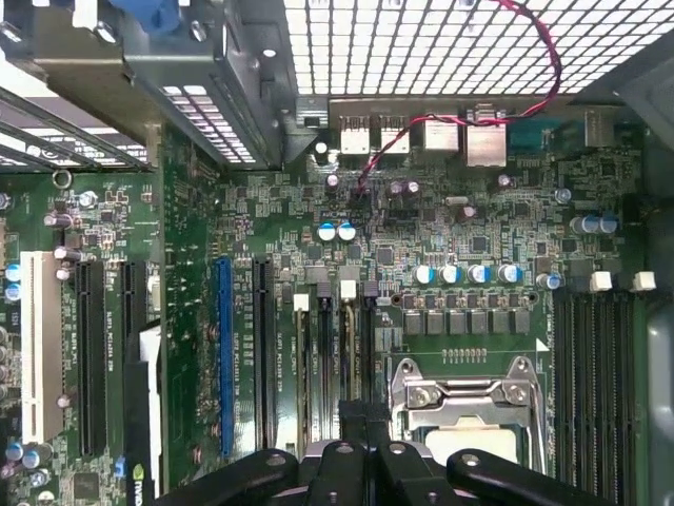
Which is the more faraway one, the socket at (x=468, y=416) or the spot at pixel (x=574, y=31)?
the socket at (x=468, y=416)
is the spot at pixel (x=417, y=94) closer than 120 millimetres to the camera
(Y/N)
N.
The spot at pixel (x=31, y=355) or the spot at pixel (x=161, y=343): which one is farther away from the camera?
The spot at pixel (x=31, y=355) is the more distant one.
Guess how far the spot at pixel (x=161, y=353) is from the lens.
The camera is 130 millimetres from the spot at pixel (x=161, y=353).
In this picture, how far from the camera is the spot at pixel (x=113, y=244)?
198 millimetres or so.
How much distance separates the camera from the spot at pixel (x=92, y=241)?
197 millimetres from the camera.
What's the length of the vector from the socket at (x=468, y=416) to the spot at pixel (x=574, y=31)?
Close to 160 millimetres.
